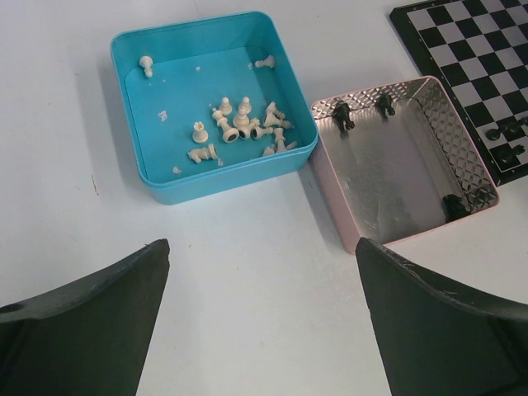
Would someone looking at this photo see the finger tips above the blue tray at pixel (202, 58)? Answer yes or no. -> No.
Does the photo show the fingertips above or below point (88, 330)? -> Above.
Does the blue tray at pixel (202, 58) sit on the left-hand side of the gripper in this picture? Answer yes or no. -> Yes.
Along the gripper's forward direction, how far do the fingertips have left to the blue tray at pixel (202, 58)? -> 0.316 m.
